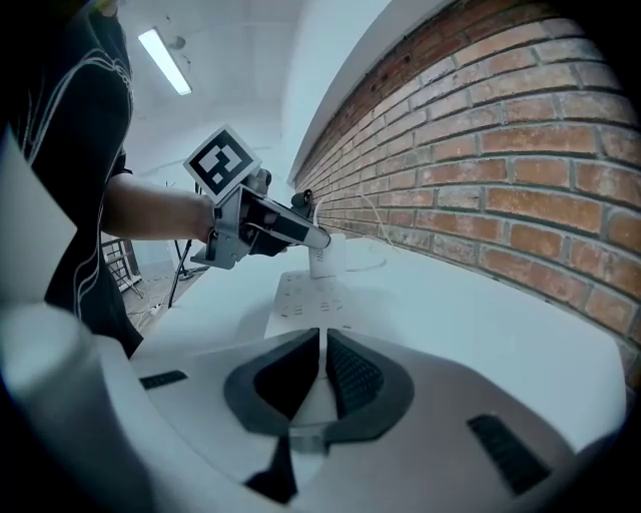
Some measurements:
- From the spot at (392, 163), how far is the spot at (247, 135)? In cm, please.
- About 293.6cm
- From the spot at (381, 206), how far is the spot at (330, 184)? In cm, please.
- About 58.5cm
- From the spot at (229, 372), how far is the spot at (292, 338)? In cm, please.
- About 4.8cm
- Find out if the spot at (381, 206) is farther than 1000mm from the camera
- No
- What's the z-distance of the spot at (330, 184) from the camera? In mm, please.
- About 1004mm
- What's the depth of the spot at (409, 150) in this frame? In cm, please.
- About 35.8cm
